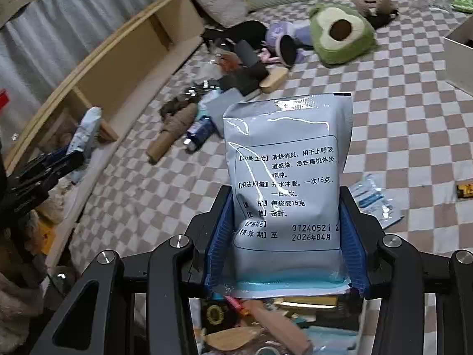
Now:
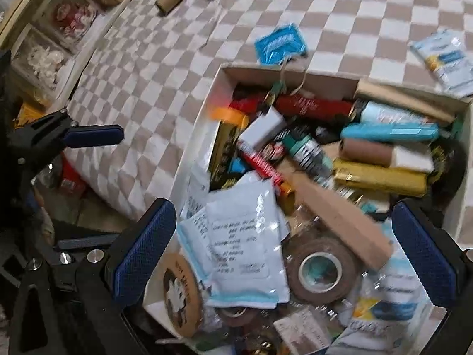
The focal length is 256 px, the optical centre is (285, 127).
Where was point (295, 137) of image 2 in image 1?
hidden
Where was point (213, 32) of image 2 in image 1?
[194, 187]
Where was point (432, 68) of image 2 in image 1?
hidden
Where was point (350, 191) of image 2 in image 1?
[286, 311]
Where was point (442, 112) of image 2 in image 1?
hidden
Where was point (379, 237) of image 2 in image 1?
[301, 337]
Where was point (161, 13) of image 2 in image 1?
[151, 161]
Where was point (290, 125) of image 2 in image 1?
hidden
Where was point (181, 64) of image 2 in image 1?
[172, 214]
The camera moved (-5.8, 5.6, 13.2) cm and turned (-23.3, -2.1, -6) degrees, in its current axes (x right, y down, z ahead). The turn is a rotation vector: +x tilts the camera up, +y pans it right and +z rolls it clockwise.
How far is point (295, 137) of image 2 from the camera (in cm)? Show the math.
Match in image 1: hidden, so can't triangulate
Estimated depth ≈ 23.1 cm
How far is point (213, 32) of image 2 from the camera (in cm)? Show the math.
Match in image 1: (194, 187)
Lens distortion: too large to triangulate
Estimated depth ≈ 41.5 cm
